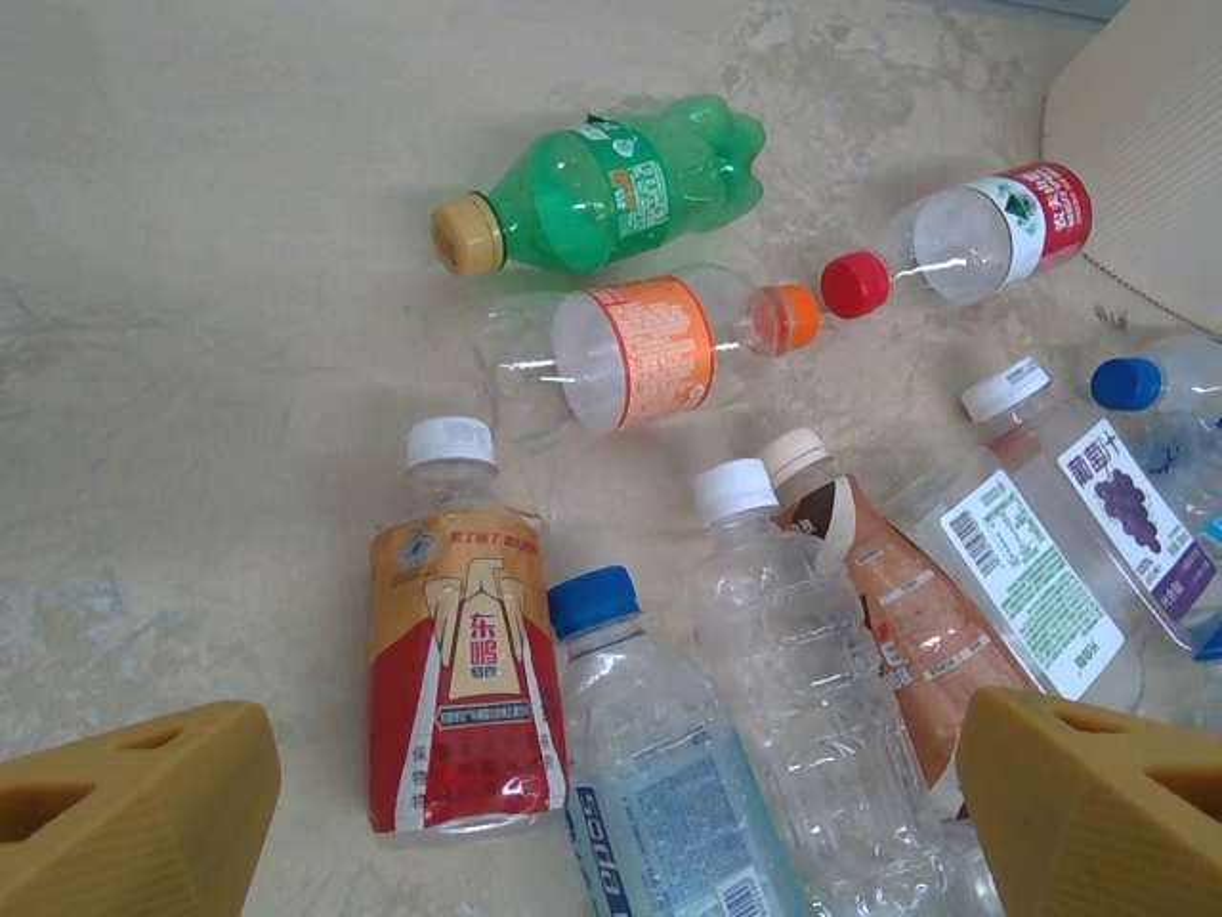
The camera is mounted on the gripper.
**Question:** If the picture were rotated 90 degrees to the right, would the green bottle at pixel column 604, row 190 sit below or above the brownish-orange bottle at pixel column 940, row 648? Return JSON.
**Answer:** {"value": "above"}

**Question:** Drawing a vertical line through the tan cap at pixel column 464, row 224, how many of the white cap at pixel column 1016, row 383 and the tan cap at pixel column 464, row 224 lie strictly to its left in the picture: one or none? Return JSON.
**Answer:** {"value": "none"}

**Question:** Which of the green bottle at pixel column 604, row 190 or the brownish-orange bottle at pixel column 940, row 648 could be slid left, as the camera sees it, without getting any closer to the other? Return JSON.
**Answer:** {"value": "the green bottle"}

